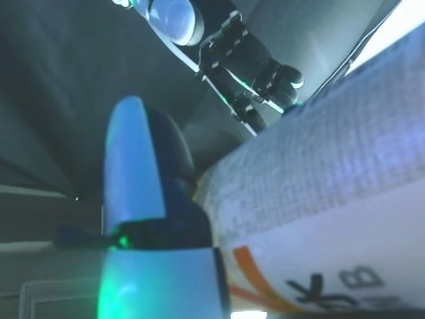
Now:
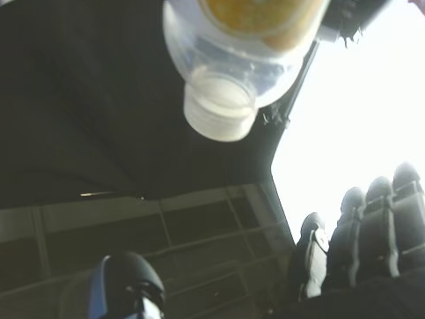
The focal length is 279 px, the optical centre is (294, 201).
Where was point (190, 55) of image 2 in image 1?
moved
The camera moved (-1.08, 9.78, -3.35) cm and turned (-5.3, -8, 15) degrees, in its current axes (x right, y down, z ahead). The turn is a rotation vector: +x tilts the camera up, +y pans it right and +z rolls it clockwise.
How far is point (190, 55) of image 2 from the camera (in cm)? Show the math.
Same point in image 1: it moved, so can't triangulate
Depth by eye ≈ 11.5 cm
